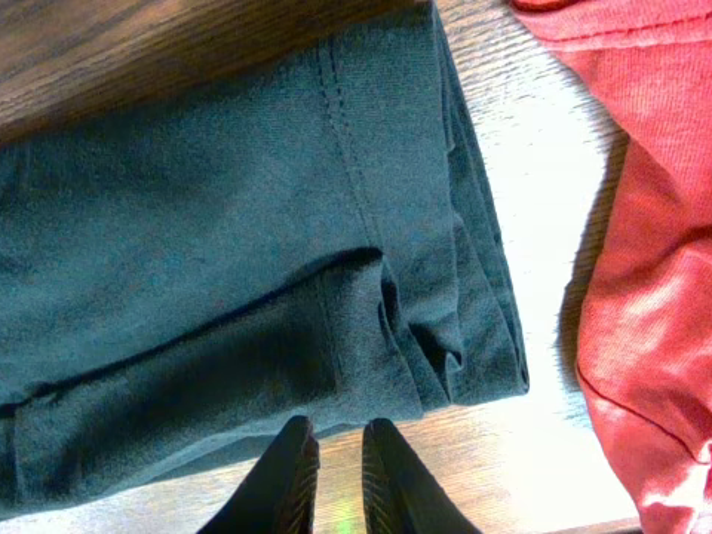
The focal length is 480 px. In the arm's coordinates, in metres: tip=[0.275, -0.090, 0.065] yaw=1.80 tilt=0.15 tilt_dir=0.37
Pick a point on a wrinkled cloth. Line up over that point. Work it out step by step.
Wrinkled cloth: pixel (209, 267)
Going straight down, the gripper lands at: (335, 270)
Gap right in the picture ~ -0.039 m
Gap up in the picture ~ 0.000 m
Picture right, in the arm's axes = (cos(yaw), sin(yaw)) = (cos(1.80), sin(1.80)) = (-0.227, 0.974)
Picture up, in the arm's axes = (-sin(yaw), cos(yaw)) = (-0.974, -0.227)
Move = gap right * picture right + gap up * picture up = -0.039 * (-0.227, 0.974) + 0.000 * (-0.974, -0.227) = (0.009, -0.038) m
Target = tip + move = (0.275, -0.090) + (0.009, -0.038) = (0.284, -0.128) m
Distance to move = sqrt(0.009**2 + (-0.038)**2) = 0.039 m
Lined up before the move (within 0.02 m)? 0.039 >= 0.02, so no
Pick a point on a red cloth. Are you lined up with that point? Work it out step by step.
Red cloth: pixel (696, 362)
Going straight down, the gripper lands at: (335, 270)
Gap right in the picture ~ 0.109 m
Gap up in the picture ~ -0.022 m
Picture right, in the arm's axes = (cos(yaw), sin(yaw)) = (cos(1.80), sin(1.80)) = (-0.227, 0.974)
Picture up, in the arm's axes = (-sin(yaw), cos(yaw)) = (-0.974, -0.227)
Move = gap right * picture right + gap up * picture up = 0.109 * (-0.227, 0.974) + (-0.022) * (-0.974, -0.227) = (-0.003, 0.111) m
Target = tip + move = (0.275, -0.090) + (-0.003, 0.111) = (0.272, 0.021) m
Distance to move = sqrt((-0.003)**2 + 0.111**2) = 0.111 m
Lined up (within 0.02 m)? 0.111 >= 0.02, so no
